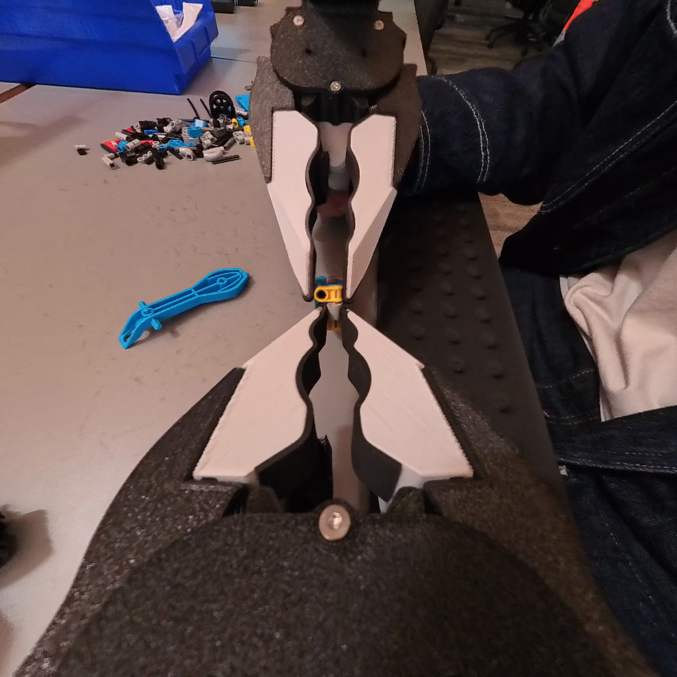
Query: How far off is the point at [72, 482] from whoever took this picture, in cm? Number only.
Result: 14.9
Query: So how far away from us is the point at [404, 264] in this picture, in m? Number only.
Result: 0.224
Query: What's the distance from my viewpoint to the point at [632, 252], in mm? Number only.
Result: 254
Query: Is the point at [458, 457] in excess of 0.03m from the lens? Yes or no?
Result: yes
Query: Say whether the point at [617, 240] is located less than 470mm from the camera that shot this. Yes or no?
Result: yes
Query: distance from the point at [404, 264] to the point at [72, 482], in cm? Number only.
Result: 24.5
